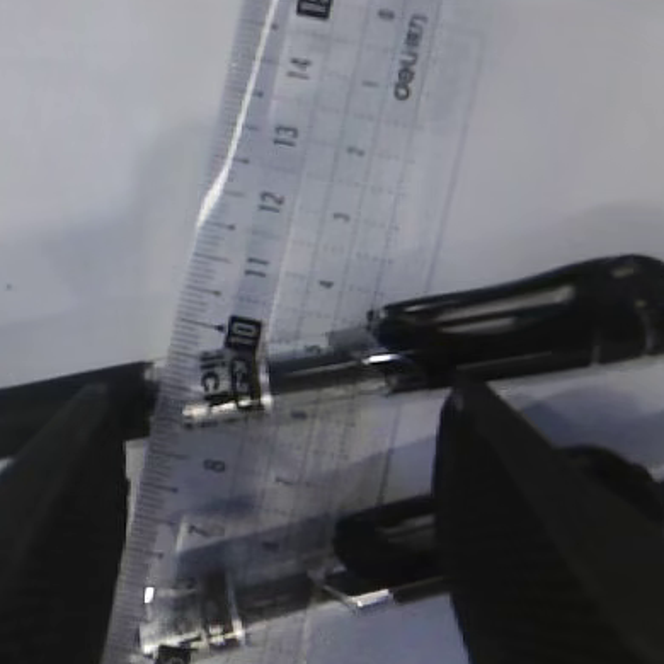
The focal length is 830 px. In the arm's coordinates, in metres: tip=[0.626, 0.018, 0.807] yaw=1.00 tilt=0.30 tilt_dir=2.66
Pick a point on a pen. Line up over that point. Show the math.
Pen: pixel (622, 307)
Where the gripper would land: (275, 385)
Error right in the picture ~ 0.053 m
Error up in the picture ~ 0.012 m
Picture right, in the arm's axes = (cos(yaw), sin(yaw)) = (cos(1.00), sin(1.00)) = (0.540, 0.841)
Picture up, in the arm's axes = (-sin(yaw), cos(yaw)) = (-0.841, 0.540)
Move = error right * picture right + error up * picture up = 0.053 * (0.540, 0.841) + 0.012 * (-0.841, 0.540) = (0.019, 0.051) m
New position = tip + move = (0.626, 0.018) + (0.019, 0.051) = (0.645, 0.069) m
Distance to move = sqrt(0.019**2 + 0.051**2) = 0.054 m
Lined up already (within 0.02 m)? 0.054 >= 0.02, so no
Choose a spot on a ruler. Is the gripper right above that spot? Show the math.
Ruler: pixel (353, 75)
Where the gripper would land: (275, 385)
Error right in the picture ~ 0.012 m
Error up in the picture ~ 0.048 m
Picture right, in the arm's axes = (cos(yaw), sin(yaw)) = (cos(1.00), sin(1.00)) = (0.540, 0.841)
Picture up, in the arm's axes = (-sin(yaw), cos(yaw)) = (-0.841, 0.540)
Move = error right * picture right + error up * picture up = 0.012 * (0.540, 0.841) + 0.048 * (-0.841, 0.540) = (-0.034, 0.036) m
New position = tip + move = (0.626, 0.018) + (-0.034, 0.036) = (0.592, 0.054) m
Distance to move = sqrt((-0.034)**2 + 0.036**2) = 0.050 m
Lined up (within 0.02 m)? 0.050 >= 0.02, so no
